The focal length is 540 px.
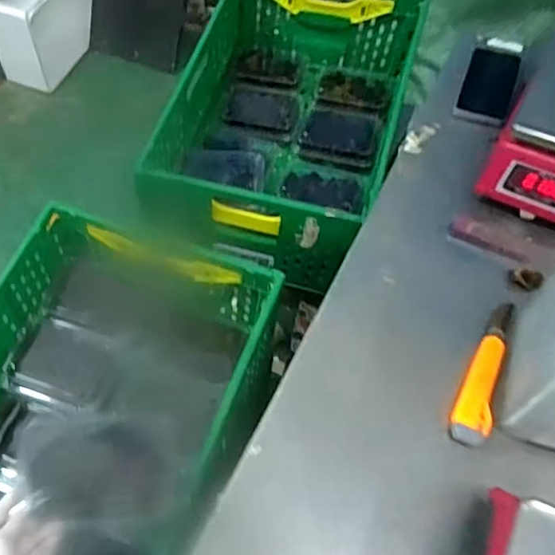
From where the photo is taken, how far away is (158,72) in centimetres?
230.1

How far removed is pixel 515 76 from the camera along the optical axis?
106.4 centimetres

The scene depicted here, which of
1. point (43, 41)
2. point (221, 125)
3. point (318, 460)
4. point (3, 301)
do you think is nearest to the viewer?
point (318, 460)

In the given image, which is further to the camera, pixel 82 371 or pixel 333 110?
pixel 333 110

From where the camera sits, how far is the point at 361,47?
138.7 centimetres

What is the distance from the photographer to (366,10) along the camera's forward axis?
4.283ft

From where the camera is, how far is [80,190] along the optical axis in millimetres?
1846

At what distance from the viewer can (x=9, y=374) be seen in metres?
0.786

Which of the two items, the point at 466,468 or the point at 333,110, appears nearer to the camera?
the point at 466,468

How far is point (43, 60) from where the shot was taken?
80.55 inches

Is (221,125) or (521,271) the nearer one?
(521,271)

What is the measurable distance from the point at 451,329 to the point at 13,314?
0.638m

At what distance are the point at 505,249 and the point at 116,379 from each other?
607mm

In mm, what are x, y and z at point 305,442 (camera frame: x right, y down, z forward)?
(31, 195, 617)

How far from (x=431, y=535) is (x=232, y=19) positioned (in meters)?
1.164

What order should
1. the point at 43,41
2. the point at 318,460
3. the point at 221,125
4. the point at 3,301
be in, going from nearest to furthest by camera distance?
the point at 318,460 < the point at 3,301 < the point at 221,125 < the point at 43,41

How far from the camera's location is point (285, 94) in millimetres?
1316

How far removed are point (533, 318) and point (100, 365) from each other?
0.592 meters

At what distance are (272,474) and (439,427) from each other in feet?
0.665

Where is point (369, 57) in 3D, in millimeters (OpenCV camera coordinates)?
(192, -485, 1399)

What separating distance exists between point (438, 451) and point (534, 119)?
1.949 feet

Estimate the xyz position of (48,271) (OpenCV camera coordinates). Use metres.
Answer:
(-0.395, -0.009, 0.886)

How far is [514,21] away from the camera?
1.871 meters
